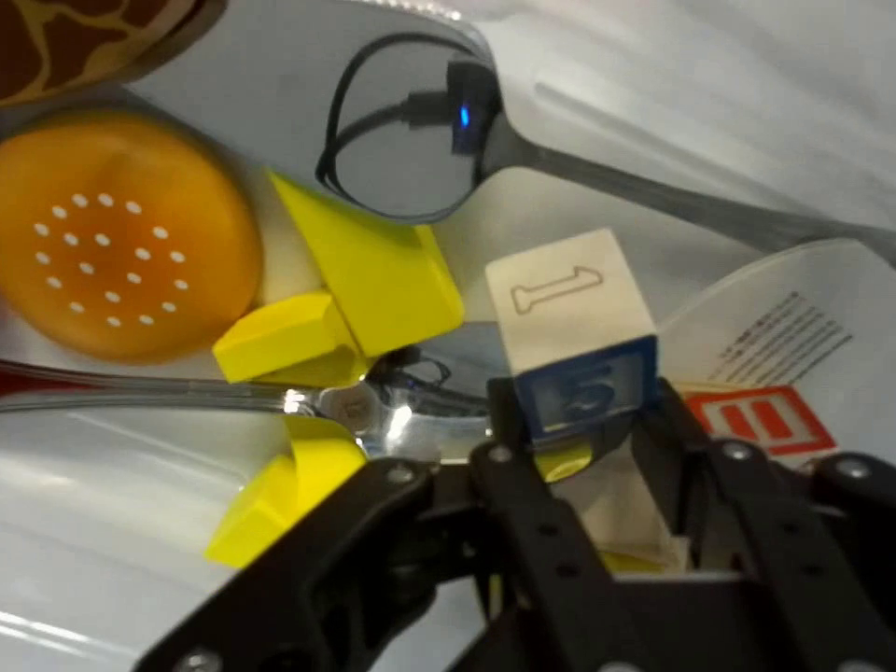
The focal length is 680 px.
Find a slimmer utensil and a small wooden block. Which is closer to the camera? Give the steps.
Slimmer utensil: pixel (175, 394), depth ≈ 20.9 cm
Small wooden block: pixel (570, 298), depth ≈ 14.3 cm
Compare the depths: 14.3 < 20.9
Closer: small wooden block
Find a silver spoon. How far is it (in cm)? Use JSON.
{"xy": [567, 166], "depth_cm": 18.3}
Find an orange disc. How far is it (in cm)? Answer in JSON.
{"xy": [120, 238], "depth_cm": 17.4}
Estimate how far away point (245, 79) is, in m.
0.158
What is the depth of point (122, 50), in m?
0.157
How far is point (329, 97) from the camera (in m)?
0.158
